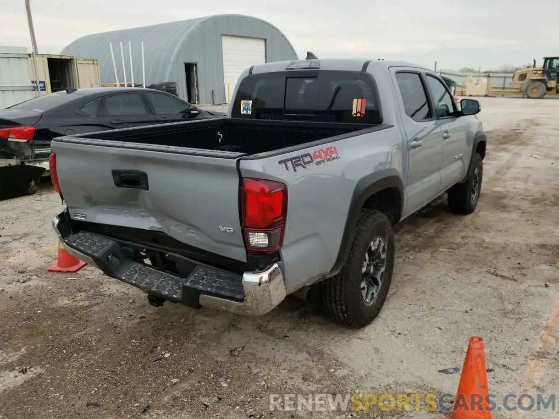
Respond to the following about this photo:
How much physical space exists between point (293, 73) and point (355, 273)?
6.68ft

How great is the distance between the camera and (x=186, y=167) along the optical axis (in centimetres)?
251

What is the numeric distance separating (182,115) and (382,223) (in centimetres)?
608

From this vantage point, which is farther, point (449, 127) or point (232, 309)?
point (449, 127)

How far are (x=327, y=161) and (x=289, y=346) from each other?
1.35 meters

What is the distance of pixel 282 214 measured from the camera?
2.43 meters

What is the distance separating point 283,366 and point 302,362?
133mm

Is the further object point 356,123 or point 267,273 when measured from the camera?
point 356,123

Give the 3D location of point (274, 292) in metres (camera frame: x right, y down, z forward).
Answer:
(-0.02, 0.44, 2.46)

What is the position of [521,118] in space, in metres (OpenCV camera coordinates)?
(10.27, -3.85, 19.64)

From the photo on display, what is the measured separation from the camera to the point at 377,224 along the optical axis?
3.31m

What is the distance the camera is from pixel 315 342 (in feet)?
10.8

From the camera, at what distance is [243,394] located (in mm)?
2755

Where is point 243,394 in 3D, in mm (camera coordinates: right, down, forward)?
(-214, 1102, 2759)

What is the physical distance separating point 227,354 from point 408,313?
1459mm

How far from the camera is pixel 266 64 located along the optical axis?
14.7 ft

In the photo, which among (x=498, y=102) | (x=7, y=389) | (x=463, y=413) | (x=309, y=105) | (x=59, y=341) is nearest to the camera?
(x=463, y=413)

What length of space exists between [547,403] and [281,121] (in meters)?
2.91

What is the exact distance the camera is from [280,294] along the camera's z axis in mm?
2514

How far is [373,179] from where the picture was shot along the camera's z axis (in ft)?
10.6

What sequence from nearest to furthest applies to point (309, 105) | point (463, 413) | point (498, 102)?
point (463, 413), point (309, 105), point (498, 102)

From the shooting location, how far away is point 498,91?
1530 inches
